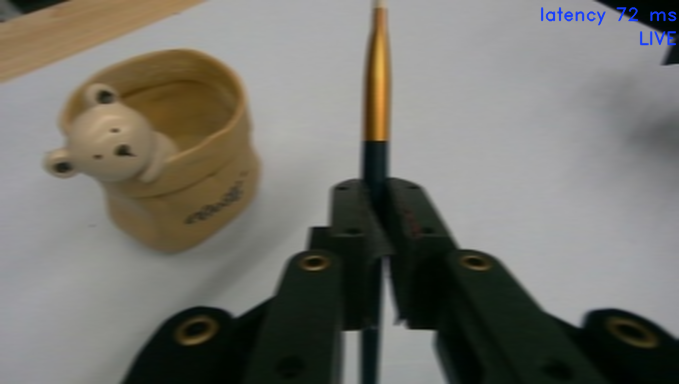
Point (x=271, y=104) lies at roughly 26.7 cm from the camera.
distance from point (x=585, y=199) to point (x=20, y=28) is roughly 48.8 cm
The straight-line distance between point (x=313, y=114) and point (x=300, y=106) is 1.2 cm.
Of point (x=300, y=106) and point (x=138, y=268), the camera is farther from point (x=300, y=106).
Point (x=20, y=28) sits 30.1 cm from the camera.
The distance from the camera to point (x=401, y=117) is 27.8 cm.
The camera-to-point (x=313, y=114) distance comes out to 26.8 cm.
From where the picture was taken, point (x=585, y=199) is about 26.0 cm away.
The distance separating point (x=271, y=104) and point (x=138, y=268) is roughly 14.5 cm.
